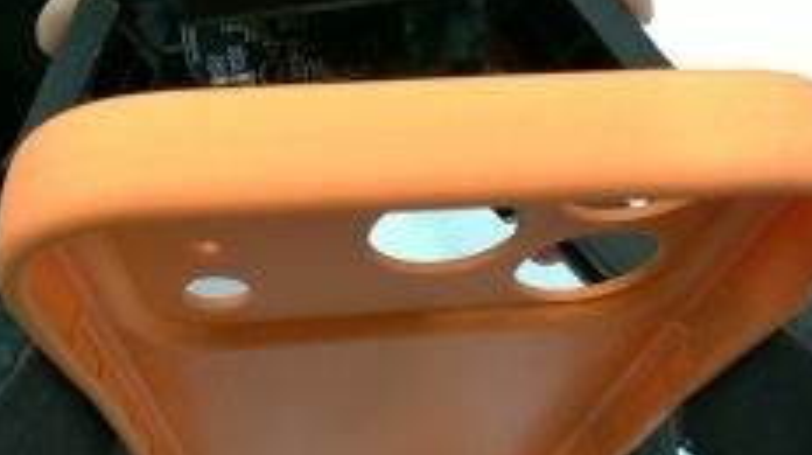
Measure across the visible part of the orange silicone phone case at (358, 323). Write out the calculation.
Actual size ≈ 6.6 cm
Endpoints: (37, 339), (806, 302)
Apparent size = sqrt((806 - 37)^2 + (339 - 302)^2) = 770 px
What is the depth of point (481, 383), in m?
0.091
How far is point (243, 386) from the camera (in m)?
0.087
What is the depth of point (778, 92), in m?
0.054
